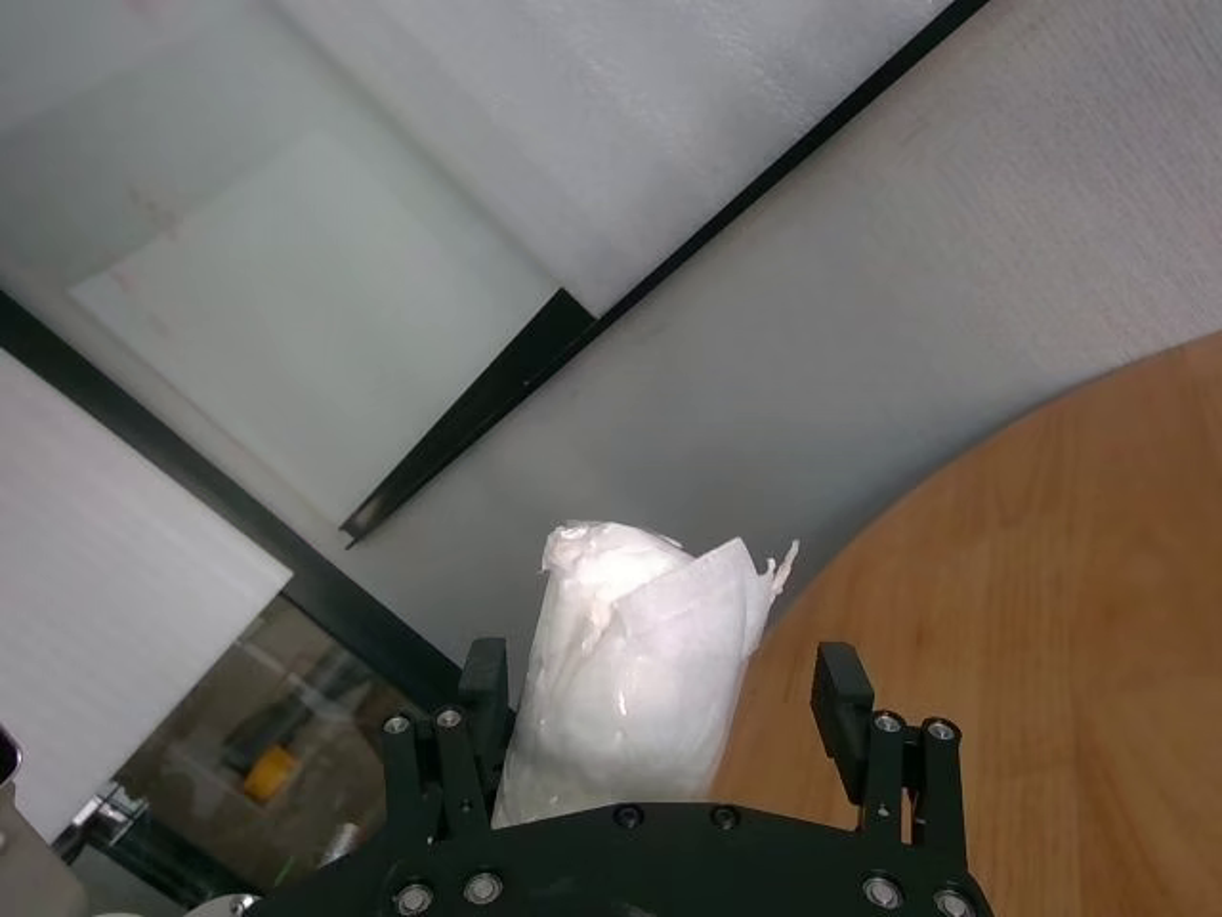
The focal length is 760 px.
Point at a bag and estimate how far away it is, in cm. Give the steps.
Location: (631, 671)
Edges: (530, 662), (736, 701)
Apparent span = √((736 - 530)² + (701 - 662)²) = 210 px
Actual span ≈ 4.2 cm
Distance = focal length × actual span / apparent span = 760 × 4.2 / 210 = 15.2 cm
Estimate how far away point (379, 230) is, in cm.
84.7
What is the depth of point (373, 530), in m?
1.737
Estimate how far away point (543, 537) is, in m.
1.221
